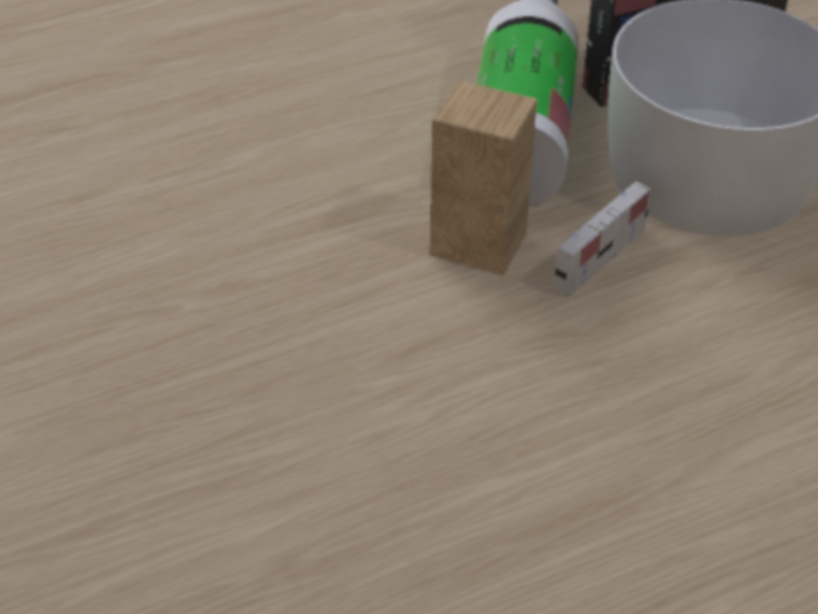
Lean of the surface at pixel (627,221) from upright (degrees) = 1
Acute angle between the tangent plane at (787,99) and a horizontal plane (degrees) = 84
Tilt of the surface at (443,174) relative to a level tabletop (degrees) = 90
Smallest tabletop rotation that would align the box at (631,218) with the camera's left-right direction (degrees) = 49
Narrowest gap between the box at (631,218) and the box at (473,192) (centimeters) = 3.2
